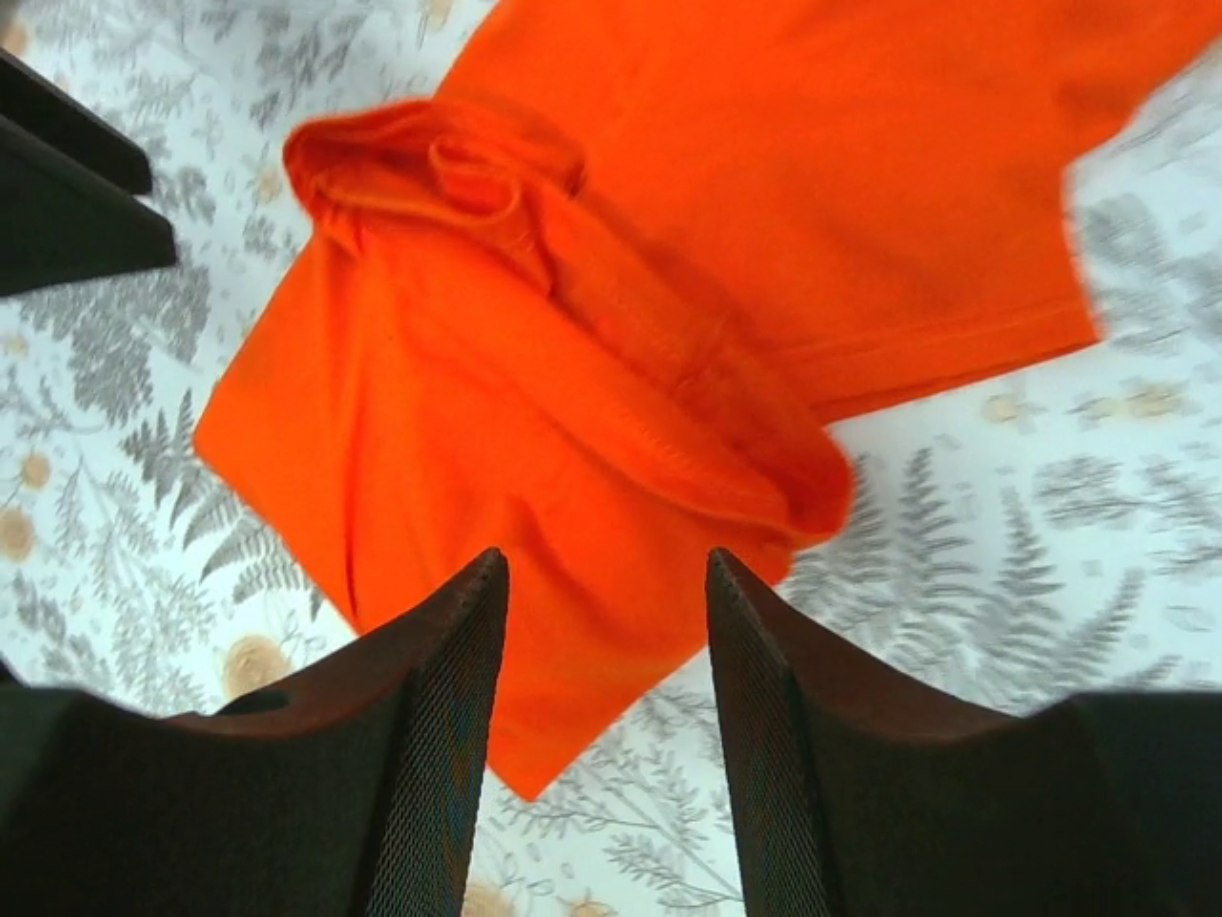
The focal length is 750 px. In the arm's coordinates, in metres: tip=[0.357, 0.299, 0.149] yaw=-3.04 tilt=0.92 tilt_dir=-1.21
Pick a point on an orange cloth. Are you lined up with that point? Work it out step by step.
Orange cloth: pixel (673, 237)
Going straight down, the gripper lands at: (714, 525)
Offset right in the image ≈ -0.013 m
Offset up in the image ≈ 0.097 m
Image right, in the arm's axes = (cos(yaw), sin(yaw)) = (cos(-3.04), sin(-3.04)) = (-0.995, -0.101)
Image up, in the arm's axes = (-sin(yaw), cos(yaw)) = (0.101, -0.995)
Move = offset right × image right + offset up × image up = -0.013 × (-0.995, -0.101) + 0.097 × (0.101, -0.995) = (0.023, -0.095) m
New position = tip + move = (0.357, 0.299) + (0.023, -0.095) = (0.380, 0.204) m
Distance to move = √(0.023² + (-0.095)²) = 0.098 m
Lined up (within 0.02 m)? 0.098 ≥ 0.02, so no
